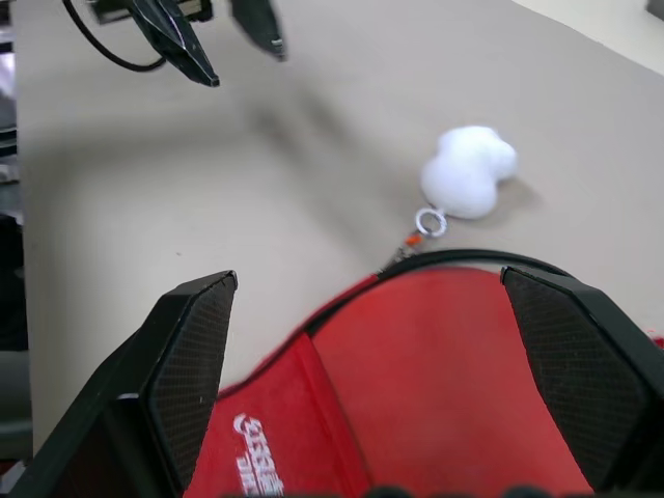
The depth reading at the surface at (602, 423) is 6.8 cm.
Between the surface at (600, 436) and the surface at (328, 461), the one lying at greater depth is the surface at (328, 461).
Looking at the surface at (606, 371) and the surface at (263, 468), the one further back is the surface at (263, 468).
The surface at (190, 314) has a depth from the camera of 7.3 cm.
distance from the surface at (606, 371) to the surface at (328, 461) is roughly 14.5 cm
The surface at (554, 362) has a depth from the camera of 8.2 cm.
